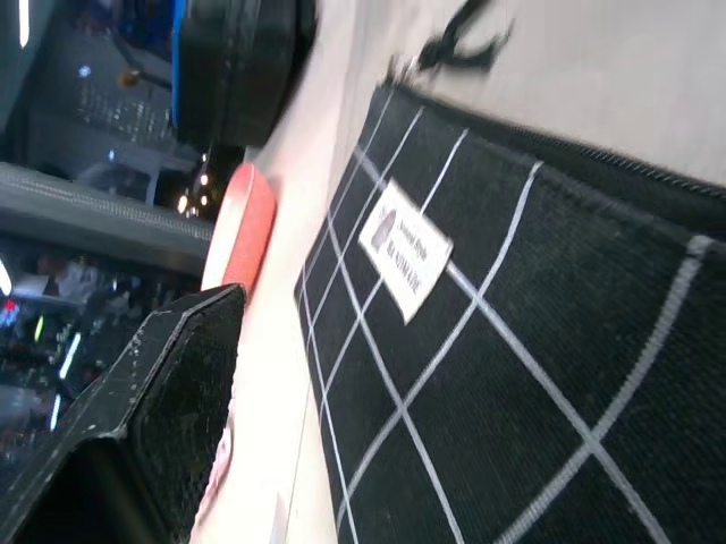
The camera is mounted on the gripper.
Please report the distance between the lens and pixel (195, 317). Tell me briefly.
About 7.6 cm.

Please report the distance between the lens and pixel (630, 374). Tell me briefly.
About 7.9 cm.

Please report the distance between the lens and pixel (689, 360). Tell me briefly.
About 7.1 cm.

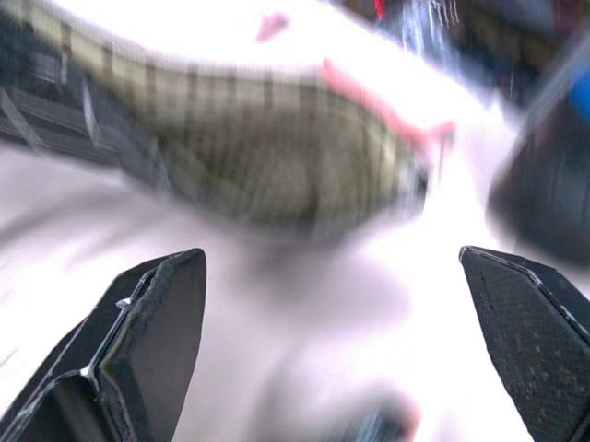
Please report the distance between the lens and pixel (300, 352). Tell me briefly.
About 17.1 cm.

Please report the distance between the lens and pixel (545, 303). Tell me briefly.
About 6.6 cm.

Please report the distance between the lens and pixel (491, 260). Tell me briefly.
About 8.6 cm.

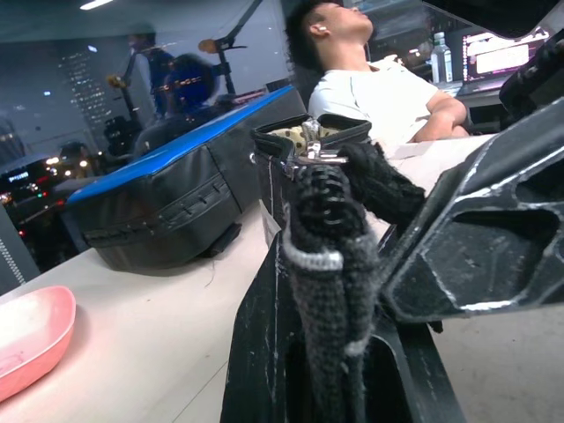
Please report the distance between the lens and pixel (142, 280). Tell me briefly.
About 43.2 cm.

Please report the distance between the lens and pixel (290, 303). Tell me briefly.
About 6.4 cm.

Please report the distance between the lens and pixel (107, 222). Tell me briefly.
About 42.2 cm.

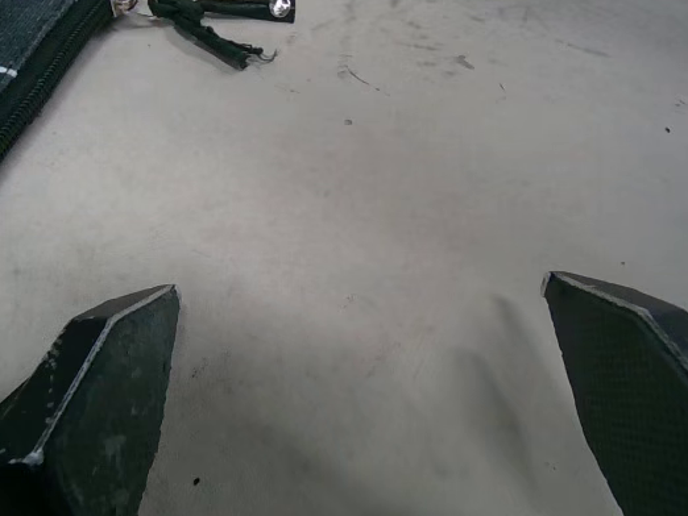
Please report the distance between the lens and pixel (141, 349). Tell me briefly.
About 8.4 cm.

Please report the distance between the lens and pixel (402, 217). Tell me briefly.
About 13.2 cm.

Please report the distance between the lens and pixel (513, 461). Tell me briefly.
About 9.6 cm.

